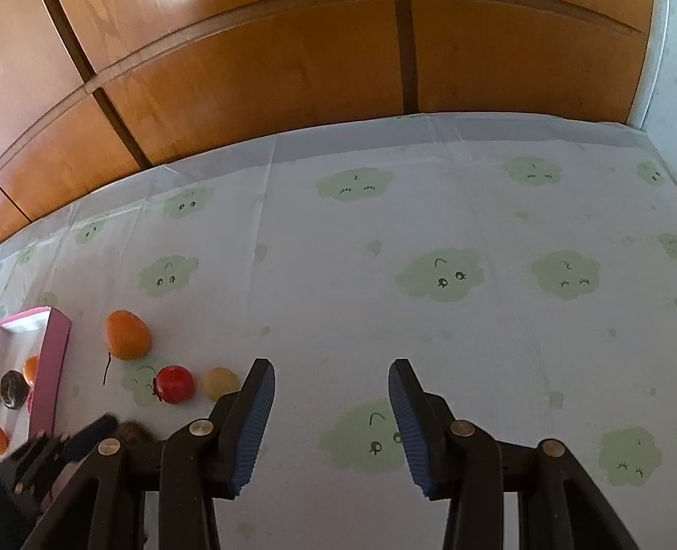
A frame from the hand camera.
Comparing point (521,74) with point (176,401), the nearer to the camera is point (176,401).
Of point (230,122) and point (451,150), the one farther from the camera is point (230,122).
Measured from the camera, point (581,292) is 19.7 cm away.
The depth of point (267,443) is 17.8 cm.
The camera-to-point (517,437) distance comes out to 15.6 cm.
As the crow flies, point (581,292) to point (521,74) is 28.5 cm.
